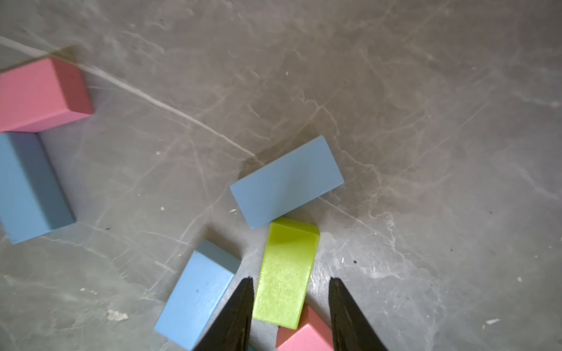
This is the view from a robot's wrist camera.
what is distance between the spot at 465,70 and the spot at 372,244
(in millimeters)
~114 millimeters

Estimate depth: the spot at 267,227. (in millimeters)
~132 millimeters

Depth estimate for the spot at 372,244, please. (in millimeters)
~131 millimeters

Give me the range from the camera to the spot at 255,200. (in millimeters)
~116 millimeters

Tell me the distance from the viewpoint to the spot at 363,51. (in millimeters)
~119 millimeters

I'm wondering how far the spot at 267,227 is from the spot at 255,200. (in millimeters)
~25 millimeters

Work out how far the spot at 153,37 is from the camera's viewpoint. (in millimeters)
~122 millimeters

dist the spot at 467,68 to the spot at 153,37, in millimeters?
~192 millimeters

